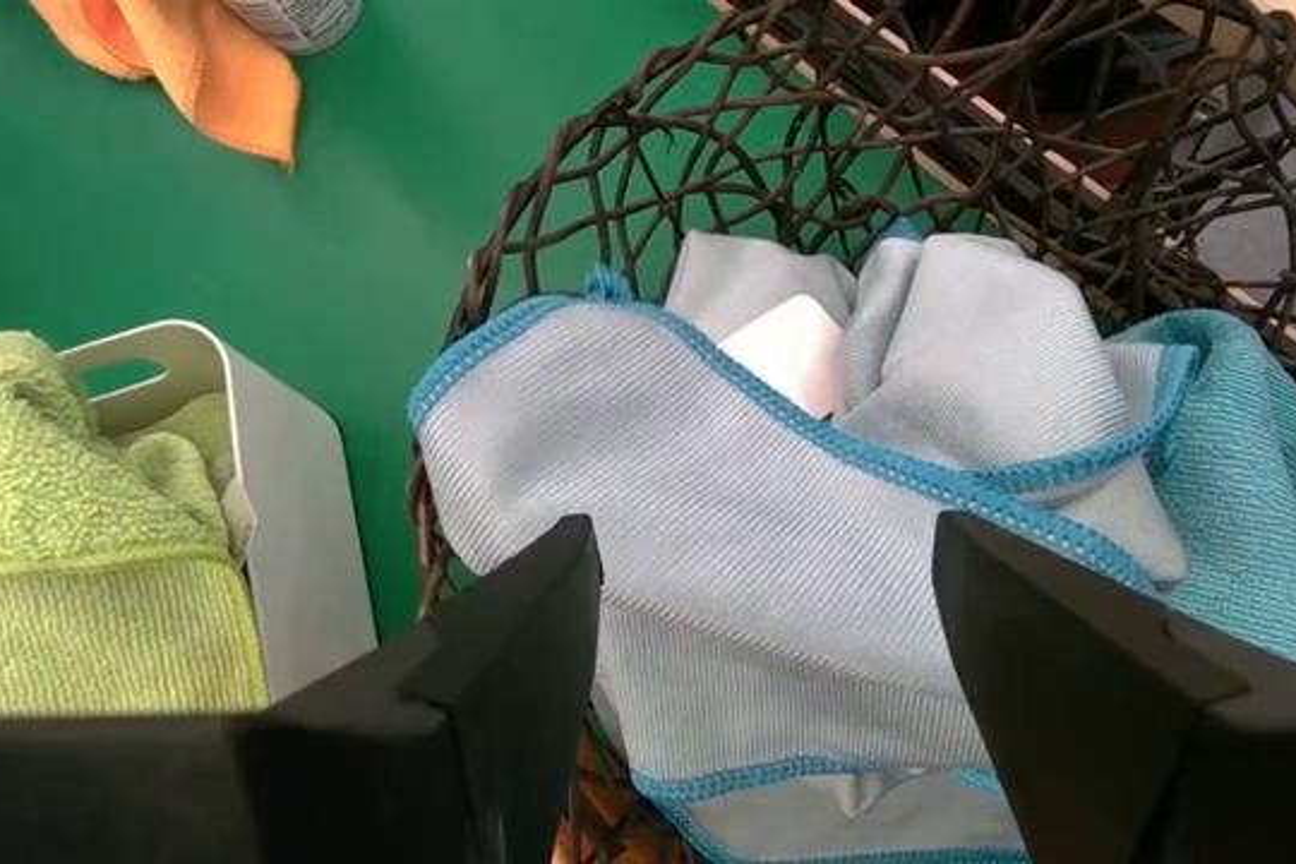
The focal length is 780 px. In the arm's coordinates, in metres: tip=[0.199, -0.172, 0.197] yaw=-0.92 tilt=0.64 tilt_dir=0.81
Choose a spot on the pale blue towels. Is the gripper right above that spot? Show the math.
Pale blue towels: at (836, 517)
Where the gripper would land: (771, 591)
Offset right in the picture ≈ 0.014 m
Offset up in the picture ≈ 0.016 m
Picture right, in the arm's axes = (cos(yaw), sin(yaw)) = (cos(-0.92), sin(-0.92)) = (0.606, -0.796)
Picture up, in the arm's axes = (-sin(yaw), cos(yaw)) = (0.796, 0.606)
Move = offset right · picture right + offset up · picture up = 0.014 · (0.606, -0.796) + 0.016 · (0.796, 0.606) = (0.021, -0.001) m
Goal = tip + move = (0.199, -0.172) + (0.021, -0.001) = (0.220, -0.173) m
Length of the move = √(0.021² + (-0.001)²) = 0.021 m
Lined up (within 0.02 m)? 0.021 ≥ 0.02, so no
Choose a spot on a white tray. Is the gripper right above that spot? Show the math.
White tray: at (284, 469)
Where the gripper would land: (771, 591)
Offset right in the picture ≈ -0.171 m
Offset up in the picture ≈ 0.050 m
Picture right, in the arm's axes = (cos(yaw), sin(yaw)) = (cos(-0.92), sin(-0.92)) = (0.606, -0.796)
Picture up, in the arm's axes = (-sin(yaw), cos(yaw)) = (0.796, 0.606)
Move = offset right · picture right + offset up · picture up = -0.171 · (0.606, -0.796) + 0.050 · (0.796, 0.606) = (-0.064, 0.166) m
Goal = tip + move = (0.199, -0.172) + (-0.064, 0.166) = (0.135, -0.006) m
Length of the move = √((-0.064)² + 0.166²) = 0.178 m
Lined up (within 0.02 m)? 0.178 ≥ 0.02, so no
